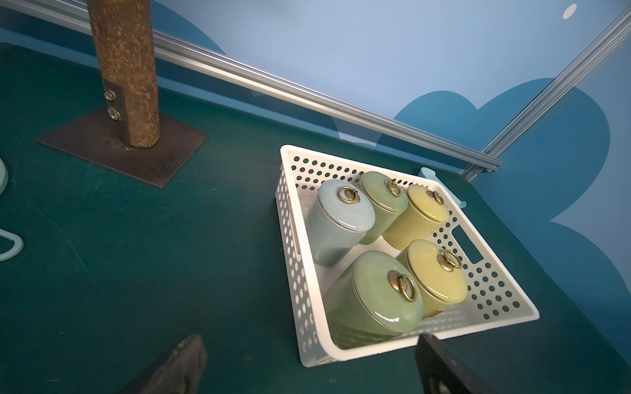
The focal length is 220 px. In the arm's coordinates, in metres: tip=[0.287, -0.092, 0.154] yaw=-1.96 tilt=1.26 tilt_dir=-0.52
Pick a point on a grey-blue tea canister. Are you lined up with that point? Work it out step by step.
Grey-blue tea canister: pixel (340, 219)
Spot straight below the gripper: (249, 390)
Offset right in the picture ~ 0.058 m
Offset up in the picture ~ 0.135 m
Picture right, in the arm's axes = (cos(yaw), sin(yaw)) = (cos(-1.96), sin(-1.96)) = (-0.379, -0.925)
Picture up, in the arm's axes = (-sin(yaw), cos(yaw)) = (0.925, -0.379)
Move = offset right * picture right + offset up * picture up = 0.058 * (-0.379, -0.925) + 0.135 * (0.925, -0.379) = (0.103, -0.105) m
Target = tip + move = (0.287, -0.092) + (0.103, -0.105) = (0.390, -0.197) m
Length of the move = sqrt(0.103**2 + (-0.105)**2) = 0.147 m
Lined up (within 0.02 m)? 0.147 >= 0.02, so no
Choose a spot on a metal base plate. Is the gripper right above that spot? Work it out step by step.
Metal base plate: pixel (86, 138)
Spot straight below the gripper: (249, 390)
Offset right in the picture ~ -0.251 m
Offset up in the picture ~ 0.229 m
Picture right, in the arm's axes = (cos(yaw), sin(yaw)) = (cos(-1.96), sin(-1.96)) = (-0.379, -0.925)
Picture up, in the arm's axes = (-sin(yaw), cos(yaw)) = (0.925, -0.379)
Move = offset right * picture right + offset up * picture up = -0.251 * (-0.379, -0.925) + 0.229 * (0.925, -0.379) = (0.307, 0.145) m
Target = tip + move = (0.287, -0.092) + (0.307, 0.145) = (0.594, 0.053) m
Length of the move = sqrt(0.307**2 + 0.145**2) = 0.340 m
Lined up (within 0.02 m)? 0.340 >= 0.02, so no
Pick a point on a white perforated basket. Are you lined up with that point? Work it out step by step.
White perforated basket: pixel (496, 305)
Spot straight below the gripper: (249, 390)
Offset right in the picture ~ 0.341 m
Offset up in the picture ~ 0.106 m
Picture right, in the arm's axes = (cos(yaw), sin(yaw)) = (cos(-1.96), sin(-1.96)) = (-0.379, -0.925)
Picture up, in the arm's axes = (-sin(yaw), cos(yaw)) = (0.925, -0.379)
Move = offset right * picture right + offset up * picture up = 0.341 * (-0.379, -0.925) + 0.106 * (0.925, -0.379) = (-0.031, -0.356) m
Target = tip + move = (0.287, -0.092) + (-0.031, -0.356) = (0.256, -0.448) m
Length of the move = sqrt((-0.031)**2 + (-0.356)**2) = 0.357 m
Lined up (within 0.02 m)? 0.357 >= 0.02, so no
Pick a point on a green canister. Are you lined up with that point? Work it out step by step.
Green canister: pixel (373, 302)
Spot straight below the gripper: (249, 390)
Offset right in the picture ~ 0.081 m
Offset up in the picture ~ 0.050 m
Picture right, in the arm's axes = (cos(yaw), sin(yaw)) = (cos(-1.96), sin(-1.96)) = (-0.379, -0.925)
Picture up, in the arm's axes = (-sin(yaw), cos(yaw)) = (0.925, -0.379)
Move = offset right * picture right + offset up * picture up = 0.081 * (-0.379, -0.925) + 0.050 * (0.925, -0.379) = (0.016, -0.094) m
Target = tip + move = (0.287, -0.092) + (0.016, -0.094) = (0.303, -0.186) m
Length of the move = sqrt(0.016**2 + (-0.094)**2) = 0.095 m
Lined up (within 0.02 m)? 0.095 >= 0.02, so no
